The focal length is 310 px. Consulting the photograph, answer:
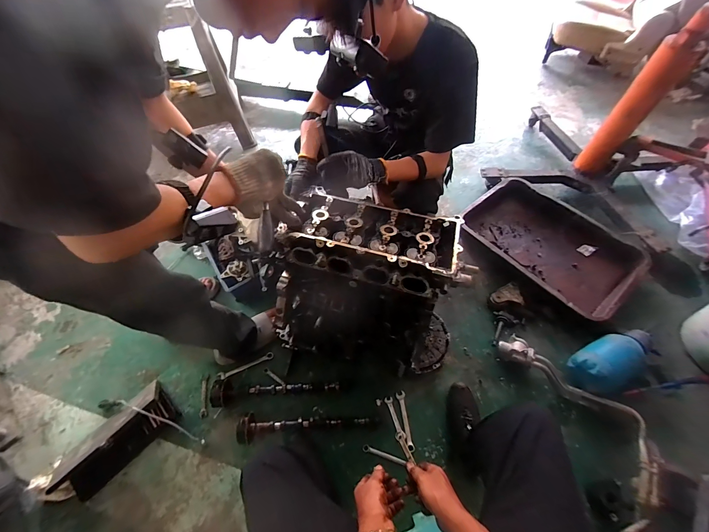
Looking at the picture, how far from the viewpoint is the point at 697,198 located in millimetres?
1360

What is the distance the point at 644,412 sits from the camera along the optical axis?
3.110ft

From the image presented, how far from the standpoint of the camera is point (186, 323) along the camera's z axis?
2.629ft

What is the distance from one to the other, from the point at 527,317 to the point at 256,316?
1001 mm

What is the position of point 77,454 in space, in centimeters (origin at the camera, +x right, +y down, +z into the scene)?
(-82.8, 56.5, 91.4)

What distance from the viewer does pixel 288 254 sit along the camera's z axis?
74.2 centimetres

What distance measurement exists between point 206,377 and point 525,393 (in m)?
1.101

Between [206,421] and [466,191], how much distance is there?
1.453 metres

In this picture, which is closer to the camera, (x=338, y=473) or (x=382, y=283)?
(x=382, y=283)

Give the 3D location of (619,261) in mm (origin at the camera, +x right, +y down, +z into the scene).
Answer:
(1050, -17, 1210)

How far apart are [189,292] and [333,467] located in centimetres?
66.4

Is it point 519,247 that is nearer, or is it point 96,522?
point 96,522

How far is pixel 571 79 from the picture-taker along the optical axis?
6.727ft

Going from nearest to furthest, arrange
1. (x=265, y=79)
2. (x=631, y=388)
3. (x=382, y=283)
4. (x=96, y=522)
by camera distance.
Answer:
1. (x=382, y=283)
2. (x=96, y=522)
3. (x=631, y=388)
4. (x=265, y=79)

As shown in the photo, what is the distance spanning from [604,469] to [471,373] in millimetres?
441

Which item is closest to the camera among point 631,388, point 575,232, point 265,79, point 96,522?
point 96,522

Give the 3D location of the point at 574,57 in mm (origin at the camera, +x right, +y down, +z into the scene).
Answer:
(1361, -1288, 1892)

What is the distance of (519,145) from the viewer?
1.679 m

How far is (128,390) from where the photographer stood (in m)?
1.115

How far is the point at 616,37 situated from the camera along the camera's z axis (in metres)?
1.597

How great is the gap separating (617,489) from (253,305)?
126.2 cm

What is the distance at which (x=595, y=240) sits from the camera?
1247 millimetres

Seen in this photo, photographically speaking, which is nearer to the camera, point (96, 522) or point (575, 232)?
point (96, 522)
